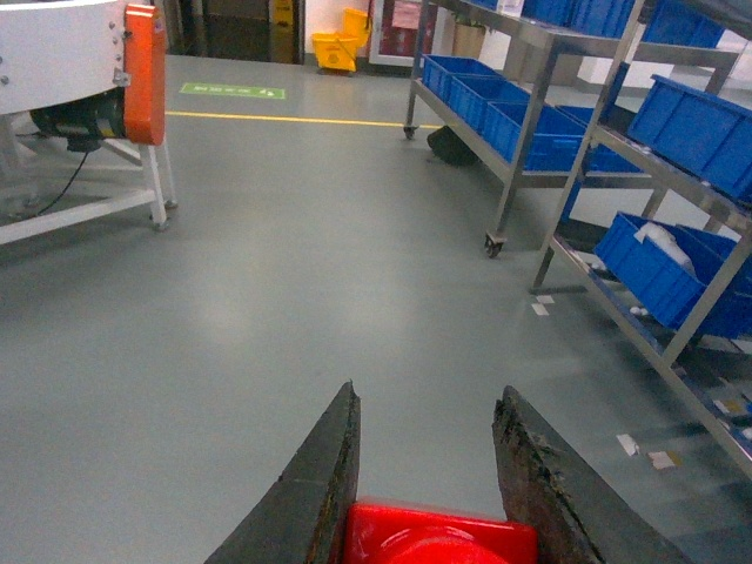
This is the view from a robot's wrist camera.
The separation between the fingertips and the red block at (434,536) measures 3.1 cm.
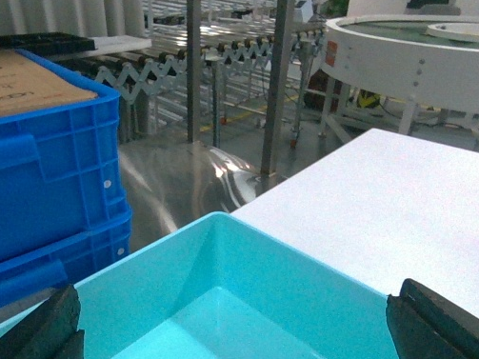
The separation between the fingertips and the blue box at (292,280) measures 28.4 cm.
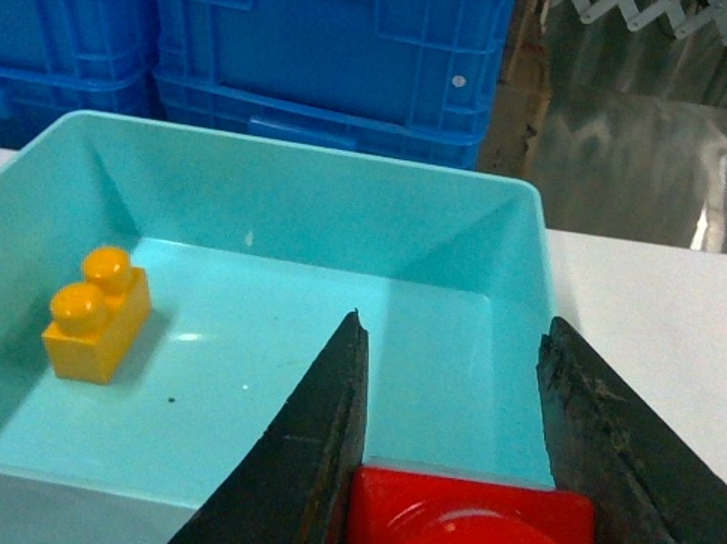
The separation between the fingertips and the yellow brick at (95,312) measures 27.8 cm.
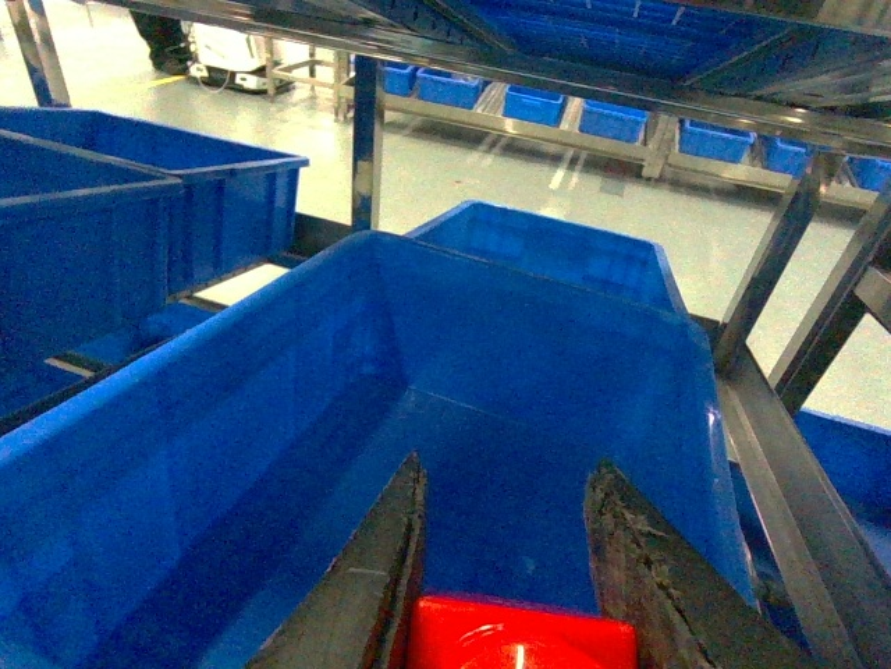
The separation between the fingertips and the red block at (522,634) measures 3.6 cm.
